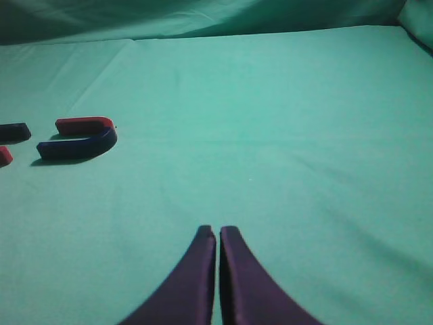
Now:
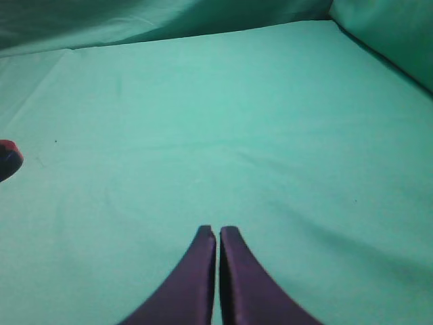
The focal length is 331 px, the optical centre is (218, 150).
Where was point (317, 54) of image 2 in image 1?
[383, 60]
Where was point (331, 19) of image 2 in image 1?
[399, 25]
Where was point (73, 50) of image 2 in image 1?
[134, 40]
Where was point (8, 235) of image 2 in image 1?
[69, 211]
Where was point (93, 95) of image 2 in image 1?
[152, 86]
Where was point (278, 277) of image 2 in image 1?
[330, 288]
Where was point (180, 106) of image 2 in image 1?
[235, 103]
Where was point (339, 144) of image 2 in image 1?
[403, 157]
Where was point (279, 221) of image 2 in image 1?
[334, 230]
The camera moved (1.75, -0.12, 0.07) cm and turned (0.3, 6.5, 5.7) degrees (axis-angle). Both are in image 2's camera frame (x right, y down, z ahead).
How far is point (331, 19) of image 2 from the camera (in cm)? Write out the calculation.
Same point in image 1: (399, 25)
Lens distortion: small
With the camera's turn undone = (399, 25) rotated by (-0.3, -6.5, -5.7) degrees = (340, 19)
Parallax in x = 340 − 331 = 9 px, too small to triangulate
Depth by eye ≈ 61.4 cm
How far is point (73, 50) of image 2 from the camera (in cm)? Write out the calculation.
Same point in image 1: (134, 40)
Lens distortion: small
With the camera's turn undone = (134, 40) rotated by (-0.3, -6.5, -5.7) degrees = (82, 49)
Parallax in x = 82 − 73 = 9 px, too small to triangulate
Depth by eye ≈ 63.1 cm
